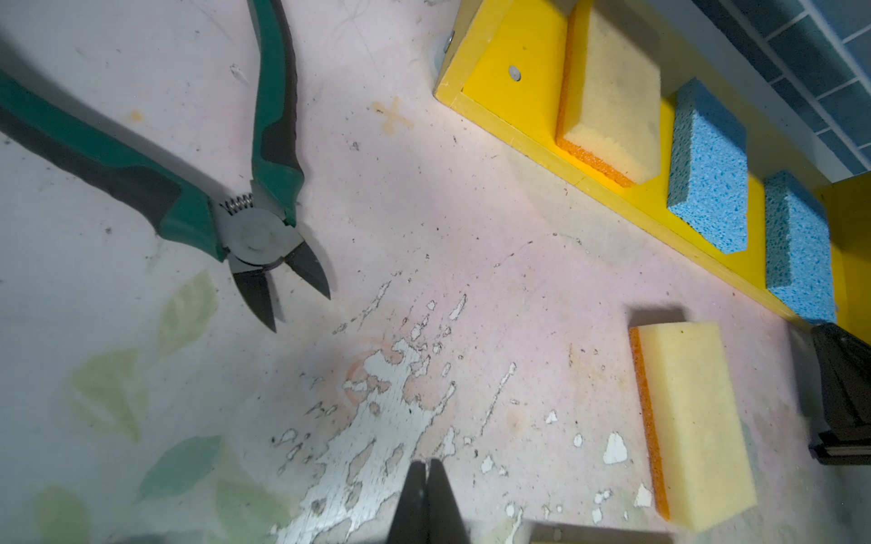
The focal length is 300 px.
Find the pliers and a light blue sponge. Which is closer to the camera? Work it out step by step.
Pliers: pixel (243, 229), depth ≈ 11.9 cm
Light blue sponge: pixel (709, 148), depth ≈ 24.1 cm
Comparison: 11.9 < 24.1
Closer: pliers
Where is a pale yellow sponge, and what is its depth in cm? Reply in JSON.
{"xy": [700, 465], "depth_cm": 18.9}
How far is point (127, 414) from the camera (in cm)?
10.9
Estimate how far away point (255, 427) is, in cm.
12.3
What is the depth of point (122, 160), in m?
0.10
